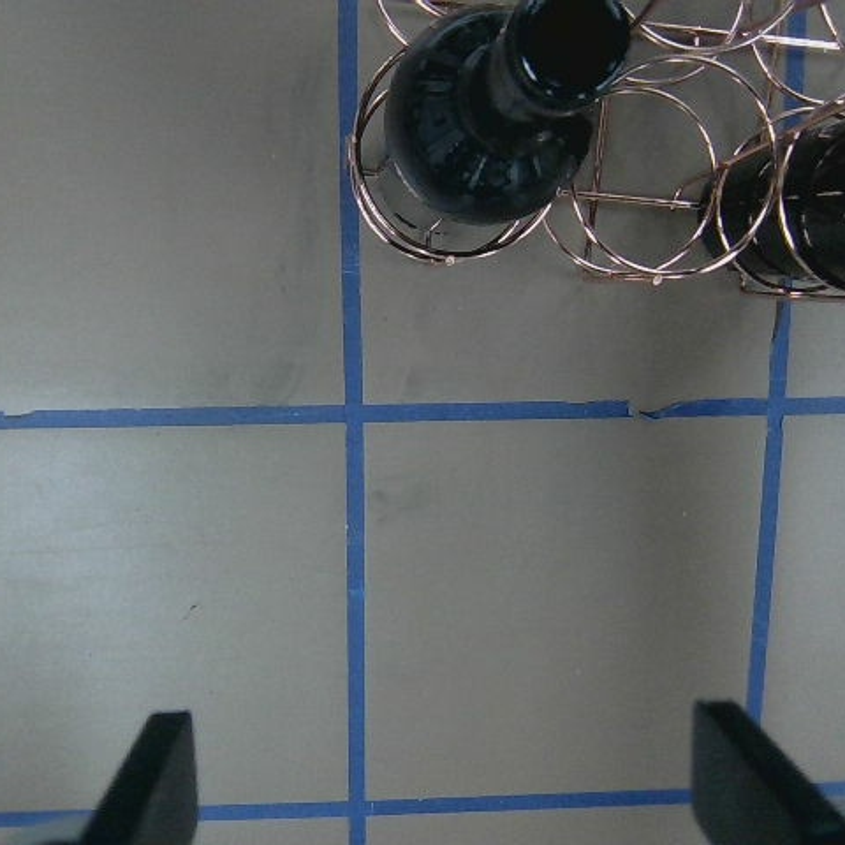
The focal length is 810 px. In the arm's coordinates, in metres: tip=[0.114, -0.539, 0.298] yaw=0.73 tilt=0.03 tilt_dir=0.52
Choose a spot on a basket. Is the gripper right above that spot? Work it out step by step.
Basket: at (639, 176)
Going straight down, the gripper lands at: (383, 474)
Gap right in the image ≈ 0.138 m
Gap up in the image ≈ 0.159 m
Image right, in the arm's axes = (cos(yaw), sin(yaw)) = (cos(0.73), sin(0.73)) = (0.745, 0.667)
Image up, in the arm's axes = (-sin(yaw), cos(yaw)) = (-0.667, 0.745)
Move = gap right · image right + gap up · image up = 0.138 · (0.745, 0.667) + 0.159 · (-0.667, 0.745) = (-0.003, 0.211) m
New position = tip + move = (0.114, -0.539) + (-0.003, 0.211) = (0.111, -0.328) m
Distance to move = √((-0.003)² + 0.211²) = 0.211 m
Lined up (within 0.02 m)? 0.211 ≥ 0.02, so no
